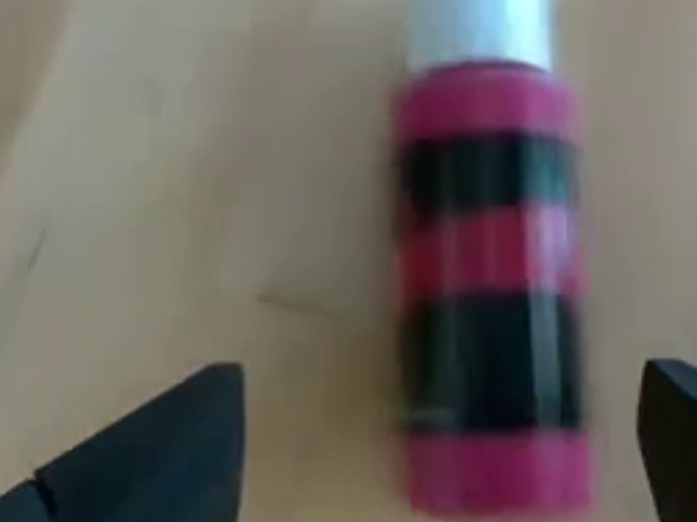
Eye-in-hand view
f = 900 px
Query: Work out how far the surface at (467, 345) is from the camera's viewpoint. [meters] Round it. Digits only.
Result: 0.15
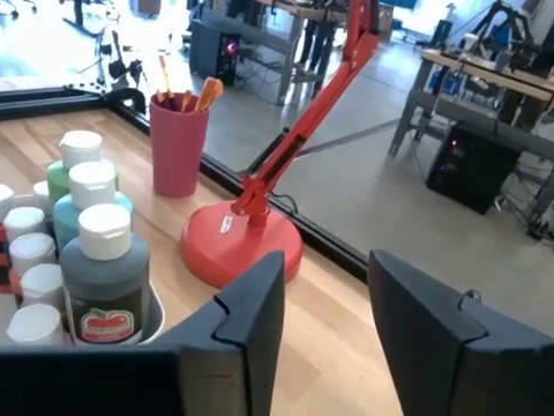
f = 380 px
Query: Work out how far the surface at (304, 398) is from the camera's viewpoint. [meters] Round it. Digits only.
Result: 0.33
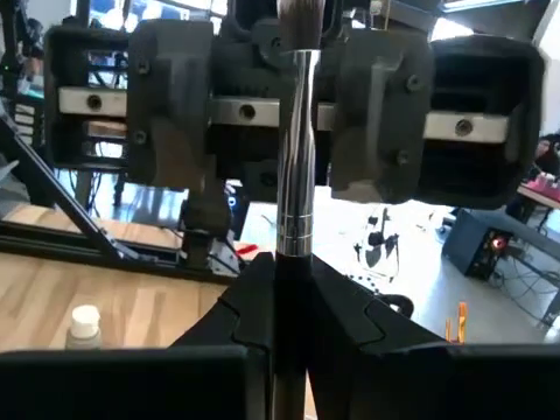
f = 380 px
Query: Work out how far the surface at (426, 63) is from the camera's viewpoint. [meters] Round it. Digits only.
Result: 0.13
